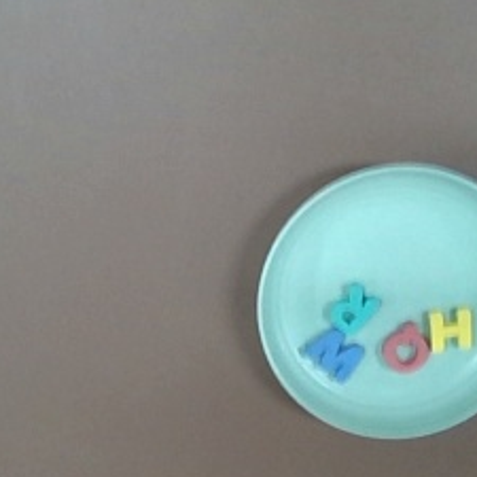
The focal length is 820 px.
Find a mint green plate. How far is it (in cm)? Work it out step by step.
Location: (410, 232)
Endpoints: (400, 164), (400, 437)
Apparent span = 437 - 164 = 273 px
Physical span ≈ 19.9 cm
Depth = focal length * physical span / apparent span = 820 * 19.9 / 273 = 59.8 cm
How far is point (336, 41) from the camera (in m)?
0.56
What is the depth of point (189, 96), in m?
0.57
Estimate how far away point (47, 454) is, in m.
0.64
